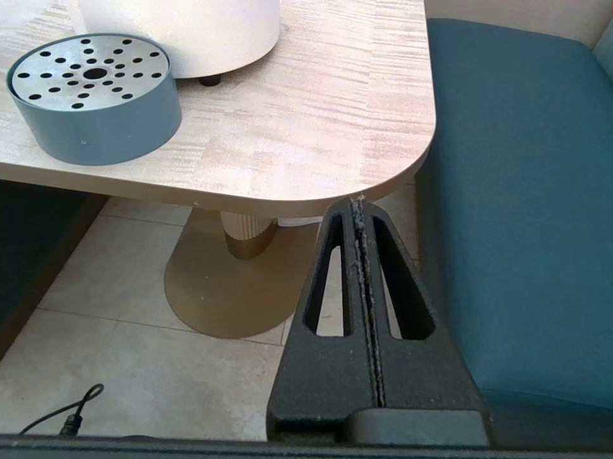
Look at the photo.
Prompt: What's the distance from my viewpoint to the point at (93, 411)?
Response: approximately 89.2 cm

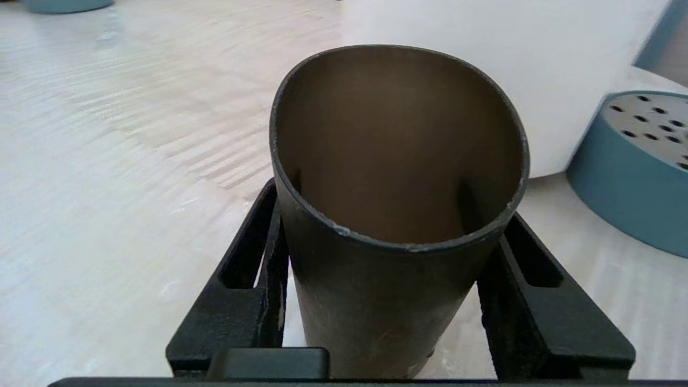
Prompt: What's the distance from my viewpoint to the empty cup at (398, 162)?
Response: approximately 14.2 cm

